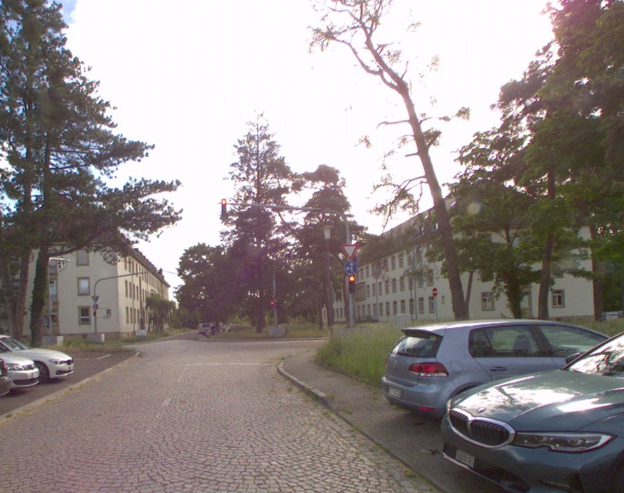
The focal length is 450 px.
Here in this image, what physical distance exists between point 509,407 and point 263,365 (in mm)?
13278

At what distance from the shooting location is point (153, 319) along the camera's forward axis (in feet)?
226

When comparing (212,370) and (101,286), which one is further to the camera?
(101,286)

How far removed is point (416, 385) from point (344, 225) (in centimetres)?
3781

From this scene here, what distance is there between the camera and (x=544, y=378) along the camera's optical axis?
463cm

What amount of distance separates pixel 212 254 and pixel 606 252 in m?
46.4

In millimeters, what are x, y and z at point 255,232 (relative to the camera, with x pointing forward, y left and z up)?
(47084, 6057, 1509)

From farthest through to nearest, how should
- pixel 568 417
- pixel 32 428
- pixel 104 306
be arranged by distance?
1. pixel 104 306
2. pixel 32 428
3. pixel 568 417

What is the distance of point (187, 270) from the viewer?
204 ft

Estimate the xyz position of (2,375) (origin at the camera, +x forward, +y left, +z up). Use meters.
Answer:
(7.34, 5.88, -2.34)

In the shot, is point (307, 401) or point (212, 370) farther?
point (212, 370)

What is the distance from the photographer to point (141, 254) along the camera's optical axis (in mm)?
74841

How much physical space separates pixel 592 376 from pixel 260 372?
35.1ft

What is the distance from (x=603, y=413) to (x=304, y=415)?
4523 mm

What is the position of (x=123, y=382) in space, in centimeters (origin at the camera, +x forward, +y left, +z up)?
(1163, 530, -369)

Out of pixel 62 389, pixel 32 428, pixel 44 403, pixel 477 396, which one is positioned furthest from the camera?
pixel 62 389

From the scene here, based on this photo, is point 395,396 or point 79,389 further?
point 79,389

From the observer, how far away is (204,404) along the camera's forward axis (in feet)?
26.6

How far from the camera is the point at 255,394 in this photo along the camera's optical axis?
9.50 metres

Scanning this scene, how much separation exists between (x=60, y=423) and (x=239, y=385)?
509 cm

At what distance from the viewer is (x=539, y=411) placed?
3.89 metres

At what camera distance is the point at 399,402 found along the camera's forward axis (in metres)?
6.72

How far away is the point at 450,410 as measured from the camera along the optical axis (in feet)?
15.2
